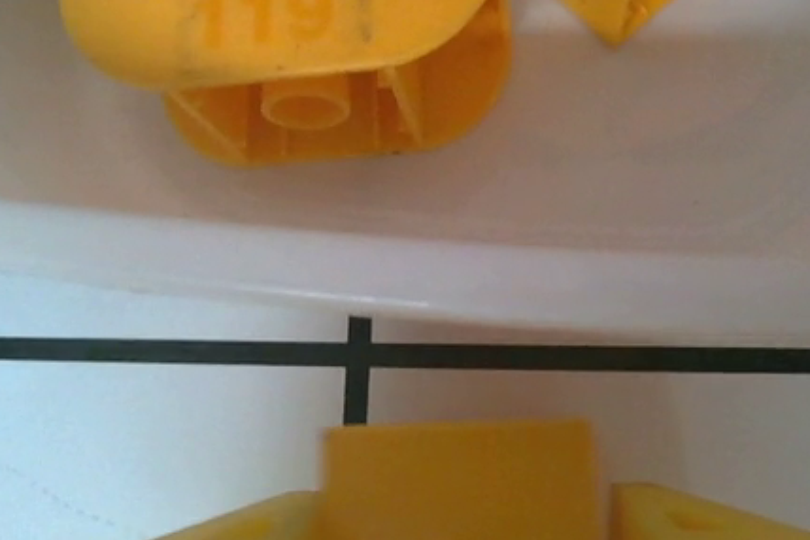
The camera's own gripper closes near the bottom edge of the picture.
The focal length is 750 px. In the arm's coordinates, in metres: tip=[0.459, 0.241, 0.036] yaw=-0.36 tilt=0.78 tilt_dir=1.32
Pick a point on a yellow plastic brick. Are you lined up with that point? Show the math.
Yellow plastic brick: at (461, 510)
Spot straight below the gripper: (467, 528)
Gap right in the image ≈ 0.000 m
Gap up in the image ≈ 0.002 m
Image right, in the arm's axes = (cos(yaw), sin(yaw)) = (cos(-0.36), sin(-0.36)) = (0.936, -0.352)
Image up, in the arm's axes = (-sin(yaw), cos(yaw)) = (0.352, 0.936)
Move = gap right × image right + gap up × image up = 0.000 × (0.936, -0.352) + 0.002 × (0.352, 0.936) = (0.001, 0.002) m
Target = tip + move = (0.459, 0.241) + (0.001, 0.002) = (0.460, 0.243) m
Length of the move = √(0.001² + 0.002²) = 0.002 m
Lined up (within 0.02 m)? 0.002 < 0.02, so yes
